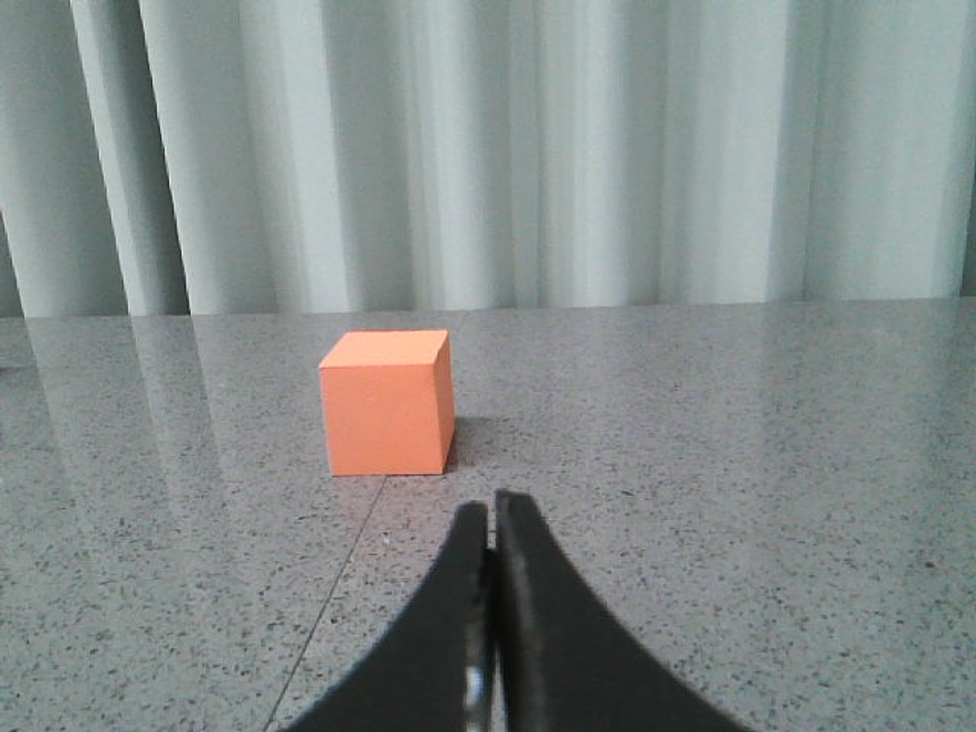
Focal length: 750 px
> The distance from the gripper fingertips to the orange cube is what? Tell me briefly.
Approximately 27.2cm.
